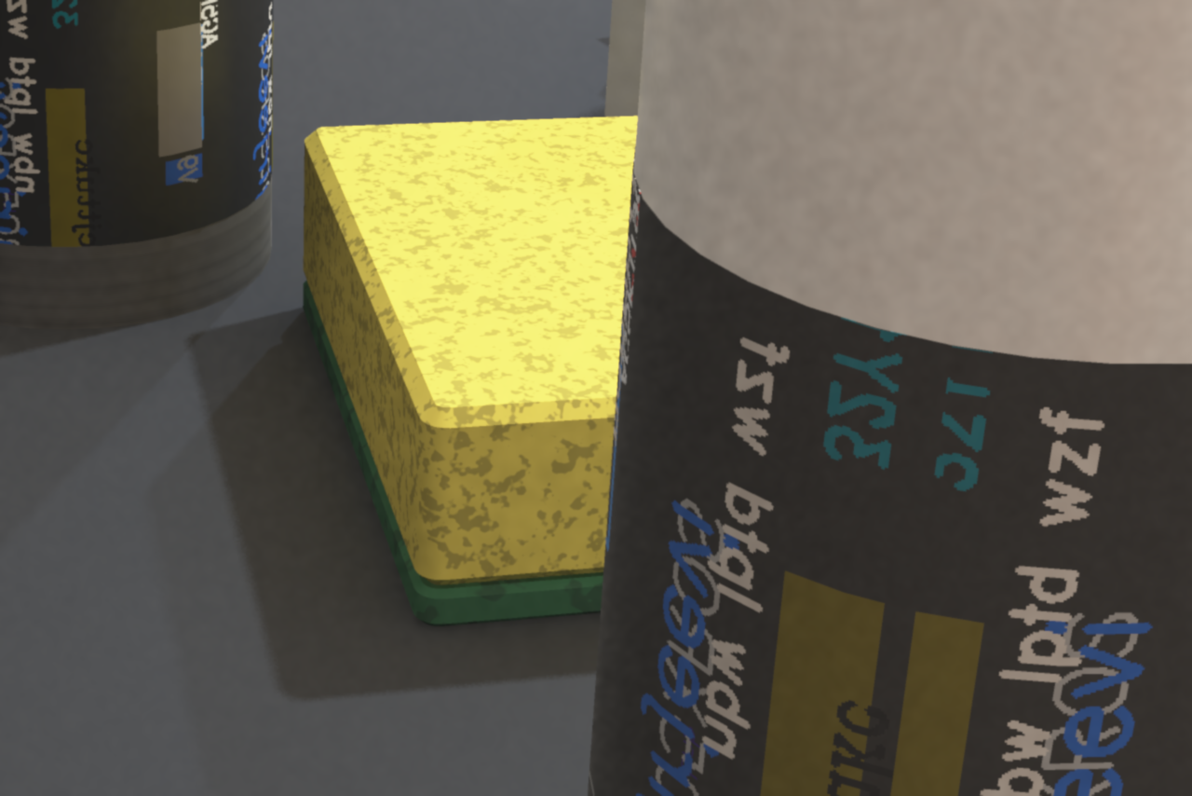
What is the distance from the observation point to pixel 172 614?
13.64 inches

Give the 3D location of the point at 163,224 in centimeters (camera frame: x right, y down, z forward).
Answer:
(-7.2, -2.9, 42.1)

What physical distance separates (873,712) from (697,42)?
0.161 feet

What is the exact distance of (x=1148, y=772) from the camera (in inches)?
7.18

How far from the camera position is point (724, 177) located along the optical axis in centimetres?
17.4

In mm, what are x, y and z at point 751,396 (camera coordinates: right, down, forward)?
(11, 0, 177)

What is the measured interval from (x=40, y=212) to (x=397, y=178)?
0.196 feet

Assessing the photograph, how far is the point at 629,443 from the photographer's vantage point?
0.194 meters

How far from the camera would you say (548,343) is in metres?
0.353

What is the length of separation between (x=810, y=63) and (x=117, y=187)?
10.47 inches

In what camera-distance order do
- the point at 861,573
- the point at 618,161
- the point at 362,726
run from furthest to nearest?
1. the point at 618,161
2. the point at 362,726
3. the point at 861,573

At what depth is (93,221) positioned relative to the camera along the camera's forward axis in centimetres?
41.5

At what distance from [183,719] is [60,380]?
0.099 metres

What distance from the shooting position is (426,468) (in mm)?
336

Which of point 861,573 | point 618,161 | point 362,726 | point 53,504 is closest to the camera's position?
point 861,573

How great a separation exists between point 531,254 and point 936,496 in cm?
21.2

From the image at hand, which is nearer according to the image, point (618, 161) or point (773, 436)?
point (773, 436)

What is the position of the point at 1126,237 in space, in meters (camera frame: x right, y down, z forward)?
(0.034, -0.010, 0.162)

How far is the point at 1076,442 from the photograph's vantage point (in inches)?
6.64

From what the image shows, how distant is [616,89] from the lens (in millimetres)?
498

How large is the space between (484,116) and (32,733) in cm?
23.2

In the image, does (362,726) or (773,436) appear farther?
(362,726)
